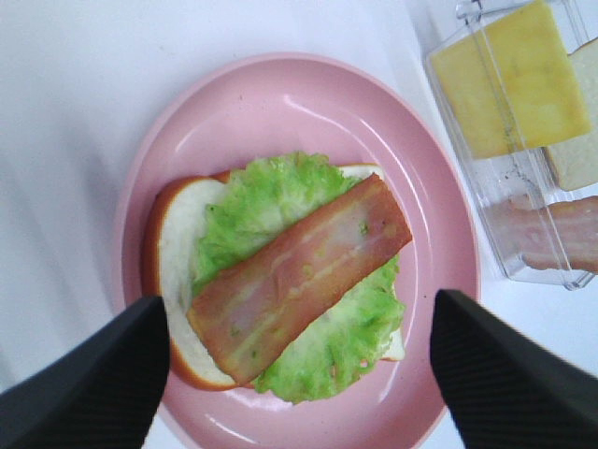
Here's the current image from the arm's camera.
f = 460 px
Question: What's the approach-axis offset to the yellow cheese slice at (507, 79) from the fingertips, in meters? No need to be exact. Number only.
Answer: 0.19

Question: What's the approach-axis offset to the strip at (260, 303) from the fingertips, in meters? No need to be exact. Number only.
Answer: 0.07

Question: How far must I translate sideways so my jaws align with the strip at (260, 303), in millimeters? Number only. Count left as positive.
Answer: +15

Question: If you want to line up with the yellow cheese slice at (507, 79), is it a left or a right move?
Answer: right

